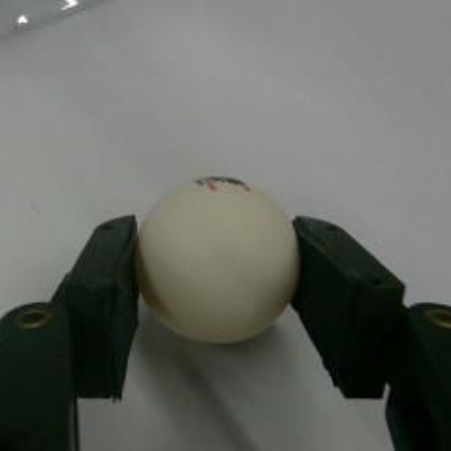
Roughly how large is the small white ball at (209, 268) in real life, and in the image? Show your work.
True span: about 3.4 cm
Opposite edges: (158, 320), (275, 203)
Apparent span = sqrt((275 - 158)^2 + (320 - 203)^2) = 165 px
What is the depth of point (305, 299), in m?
0.084
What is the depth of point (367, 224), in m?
0.134
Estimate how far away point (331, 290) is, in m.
0.073
